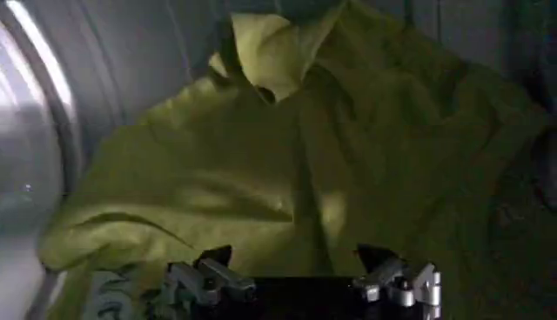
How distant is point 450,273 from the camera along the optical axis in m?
0.241

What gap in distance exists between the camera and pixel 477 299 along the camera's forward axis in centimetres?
23.7
